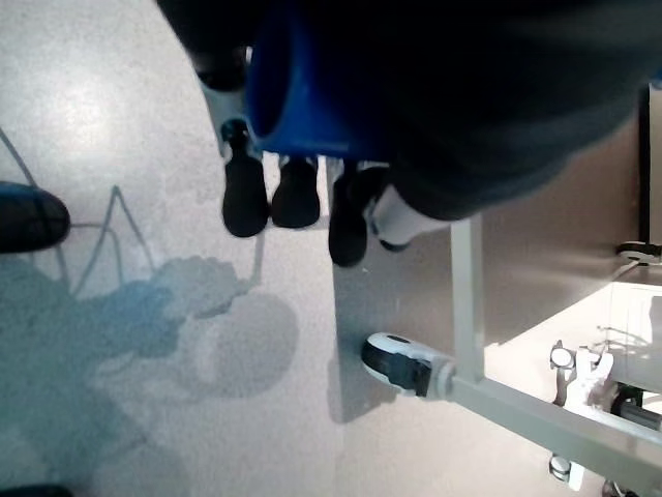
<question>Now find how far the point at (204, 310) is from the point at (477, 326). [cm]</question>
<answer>37.4</answer>
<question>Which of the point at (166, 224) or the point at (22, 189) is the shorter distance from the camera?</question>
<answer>point at (22, 189)</answer>
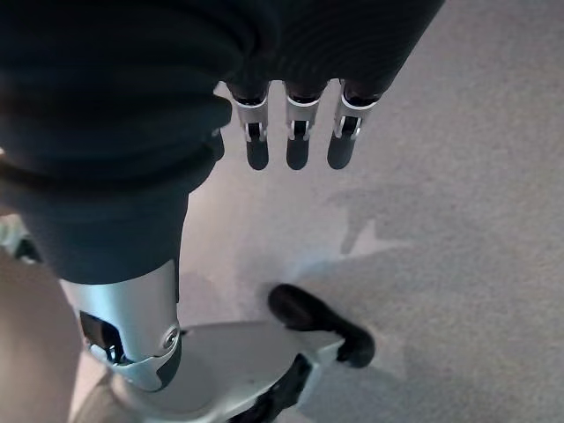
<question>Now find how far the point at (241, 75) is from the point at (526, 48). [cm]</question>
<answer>56.1</answer>
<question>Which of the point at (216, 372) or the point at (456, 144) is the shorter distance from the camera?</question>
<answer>point at (216, 372)</answer>
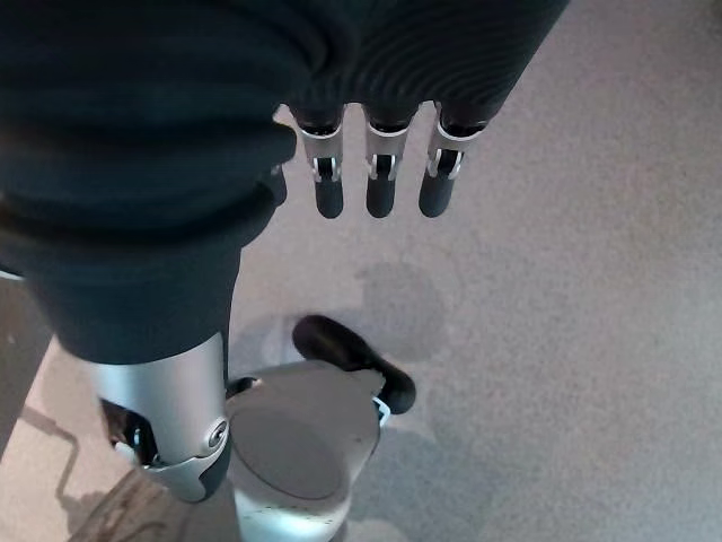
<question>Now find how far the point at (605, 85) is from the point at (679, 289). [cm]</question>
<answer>31.0</answer>
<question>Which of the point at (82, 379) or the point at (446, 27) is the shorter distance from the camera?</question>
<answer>point at (446, 27)</answer>
